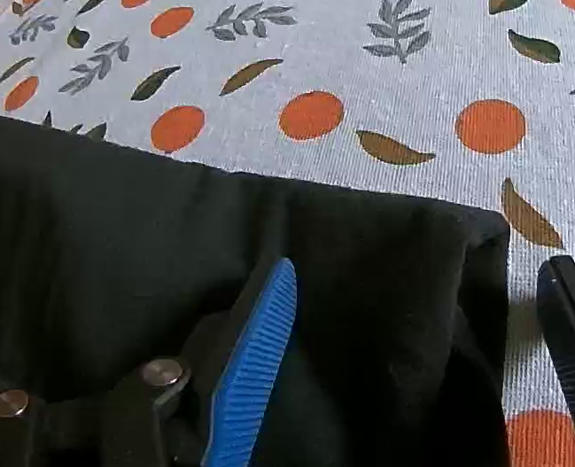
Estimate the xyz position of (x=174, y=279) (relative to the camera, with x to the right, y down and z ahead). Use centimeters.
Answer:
(-2.7, 1.2, 13.1)

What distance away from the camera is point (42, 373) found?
13.0 centimetres

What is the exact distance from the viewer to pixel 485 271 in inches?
4.65

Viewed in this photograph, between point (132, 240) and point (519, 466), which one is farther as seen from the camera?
point (132, 240)

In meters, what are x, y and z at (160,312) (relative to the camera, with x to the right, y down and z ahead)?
(-0.030, 0.019, 0.128)

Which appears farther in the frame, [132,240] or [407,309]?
[132,240]

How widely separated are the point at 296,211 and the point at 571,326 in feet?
0.233

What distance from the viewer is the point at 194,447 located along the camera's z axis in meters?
0.073

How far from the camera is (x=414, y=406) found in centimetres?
11.0

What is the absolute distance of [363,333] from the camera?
0.118 meters

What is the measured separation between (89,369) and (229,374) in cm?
5.7

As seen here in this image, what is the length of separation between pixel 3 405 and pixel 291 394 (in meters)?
0.062

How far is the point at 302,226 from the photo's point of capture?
13.2 cm

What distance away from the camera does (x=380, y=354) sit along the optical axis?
11.5 cm

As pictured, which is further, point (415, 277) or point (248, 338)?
point (415, 277)

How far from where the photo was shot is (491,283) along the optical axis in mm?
117

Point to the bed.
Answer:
[508,20]
